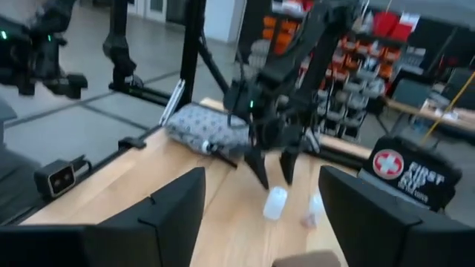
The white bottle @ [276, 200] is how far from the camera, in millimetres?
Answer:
438
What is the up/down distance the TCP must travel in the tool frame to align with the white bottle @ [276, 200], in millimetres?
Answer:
down: 211
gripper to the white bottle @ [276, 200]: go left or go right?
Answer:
right
